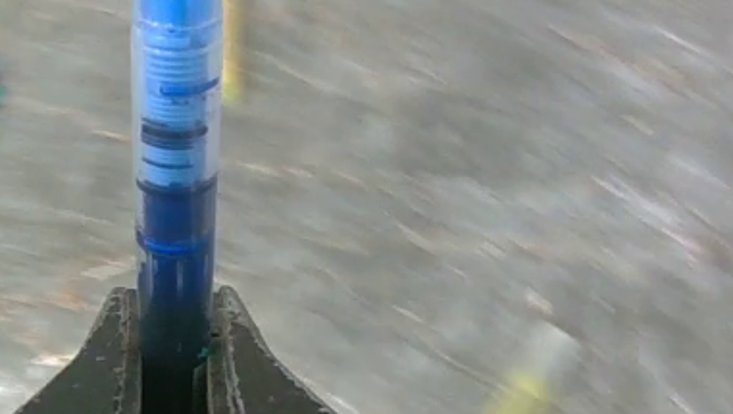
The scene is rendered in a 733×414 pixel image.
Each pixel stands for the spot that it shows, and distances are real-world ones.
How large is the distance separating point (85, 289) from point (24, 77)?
10.6 cm

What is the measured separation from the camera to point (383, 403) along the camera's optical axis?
30.3 centimetres

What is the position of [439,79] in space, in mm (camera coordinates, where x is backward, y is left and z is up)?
(-337, -26, 49)

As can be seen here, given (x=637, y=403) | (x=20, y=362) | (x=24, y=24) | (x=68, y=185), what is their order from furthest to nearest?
(x=24, y=24) → (x=68, y=185) → (x=20, y=362) → (x=637, y=403)

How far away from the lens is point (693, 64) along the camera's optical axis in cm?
32.9

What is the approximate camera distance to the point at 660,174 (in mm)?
319

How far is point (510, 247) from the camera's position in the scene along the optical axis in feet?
1.036

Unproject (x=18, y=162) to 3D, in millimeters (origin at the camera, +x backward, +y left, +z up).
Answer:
(-345, 152, 20)

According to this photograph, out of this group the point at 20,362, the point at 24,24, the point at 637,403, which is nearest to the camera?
the point at 637,403

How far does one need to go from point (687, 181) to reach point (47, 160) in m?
0.248

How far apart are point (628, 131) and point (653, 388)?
0.090 metres

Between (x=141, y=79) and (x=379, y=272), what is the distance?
0.771ft

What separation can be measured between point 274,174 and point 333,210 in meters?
0.029

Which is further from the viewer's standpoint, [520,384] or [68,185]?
[68,185]

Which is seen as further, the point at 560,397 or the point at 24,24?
the point at 24,24

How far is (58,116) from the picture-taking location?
0.349m

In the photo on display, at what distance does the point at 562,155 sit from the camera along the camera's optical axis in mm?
324

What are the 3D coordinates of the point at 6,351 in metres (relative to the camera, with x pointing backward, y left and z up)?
(-0.320, 0.147, -0.060)

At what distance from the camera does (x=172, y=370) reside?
102 millimetres

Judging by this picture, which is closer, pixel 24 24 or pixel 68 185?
pixel 68 185

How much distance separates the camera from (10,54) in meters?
0.361

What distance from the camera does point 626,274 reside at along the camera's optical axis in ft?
1.016
